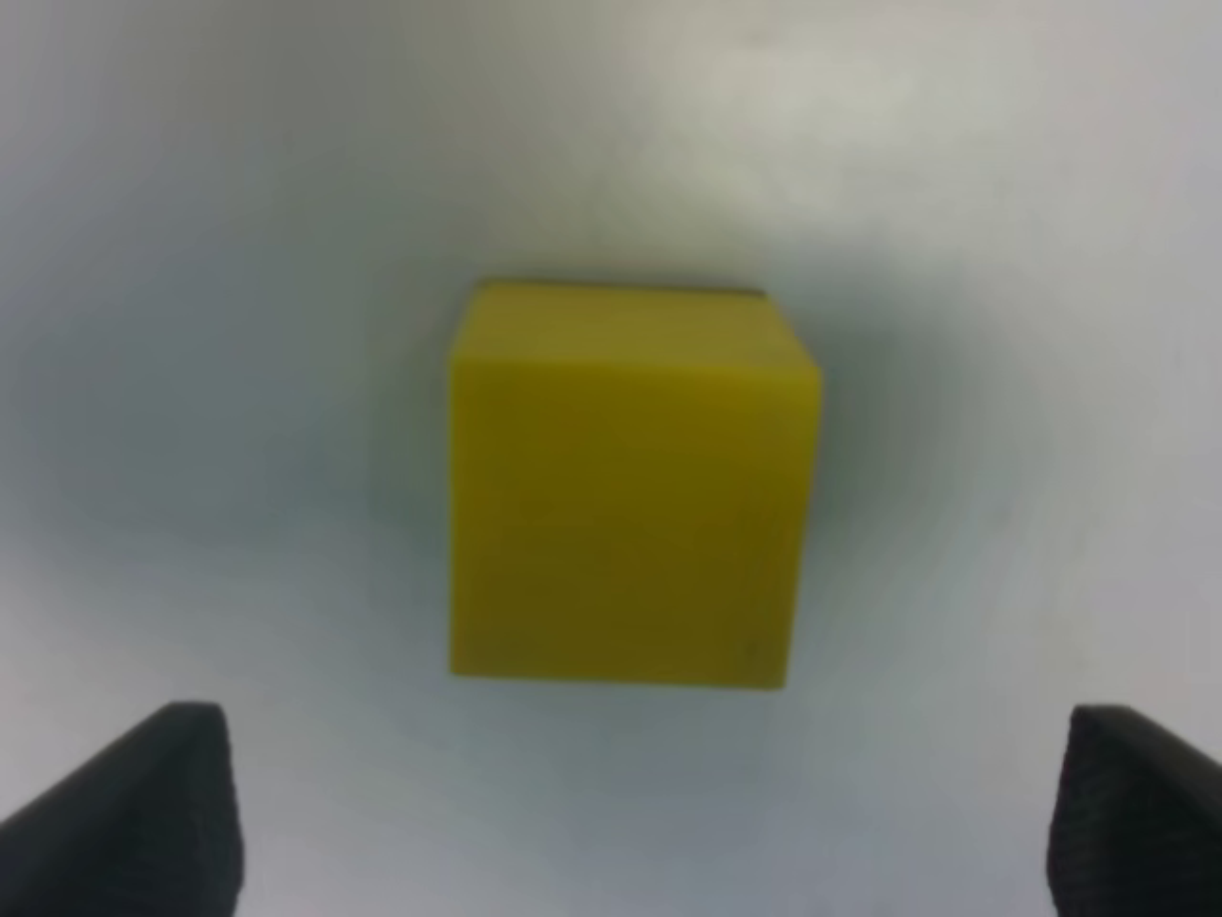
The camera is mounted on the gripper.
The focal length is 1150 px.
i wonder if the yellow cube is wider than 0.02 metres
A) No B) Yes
B) Yes
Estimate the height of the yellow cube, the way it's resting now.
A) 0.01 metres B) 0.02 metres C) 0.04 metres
C) 0.04 metres
